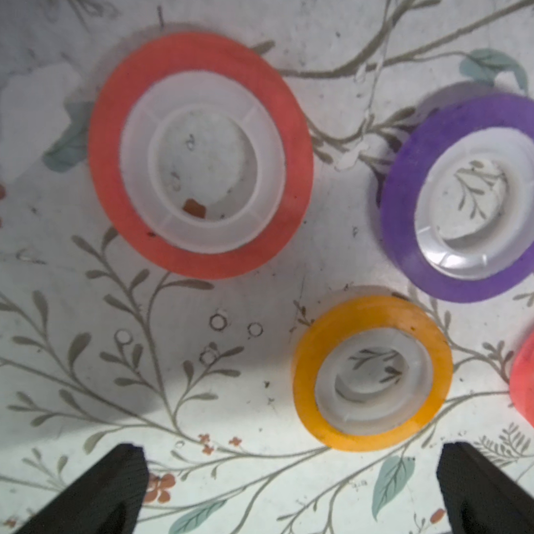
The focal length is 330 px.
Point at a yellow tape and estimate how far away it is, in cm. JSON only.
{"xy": [364, 313], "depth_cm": 10.3}
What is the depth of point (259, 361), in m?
0.11
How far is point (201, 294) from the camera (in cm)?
9.9
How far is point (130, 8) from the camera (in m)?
0.07
